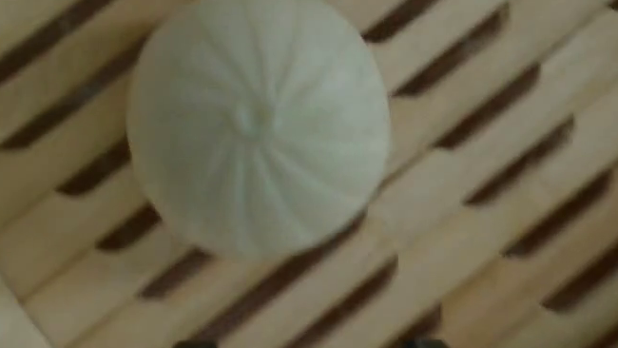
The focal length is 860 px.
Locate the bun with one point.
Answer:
(258,119)

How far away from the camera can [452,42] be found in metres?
0.191

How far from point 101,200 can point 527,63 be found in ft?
0.322

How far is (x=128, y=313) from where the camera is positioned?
0.183 m

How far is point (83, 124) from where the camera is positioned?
7.18 inches

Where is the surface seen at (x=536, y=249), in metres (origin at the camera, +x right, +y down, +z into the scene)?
(0.051, 0.017, 0.193)

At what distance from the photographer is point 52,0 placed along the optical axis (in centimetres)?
18.2

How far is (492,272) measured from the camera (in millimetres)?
192

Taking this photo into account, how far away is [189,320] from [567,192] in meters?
0.088

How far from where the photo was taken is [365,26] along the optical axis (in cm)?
19.1

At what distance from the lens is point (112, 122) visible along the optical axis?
0.598 ft

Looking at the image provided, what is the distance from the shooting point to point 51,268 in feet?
0.592

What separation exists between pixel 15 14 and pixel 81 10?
0.045ft

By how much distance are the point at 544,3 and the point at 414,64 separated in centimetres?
3.2

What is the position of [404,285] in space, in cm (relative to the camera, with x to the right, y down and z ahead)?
(2.1, 2.5, 19.0)
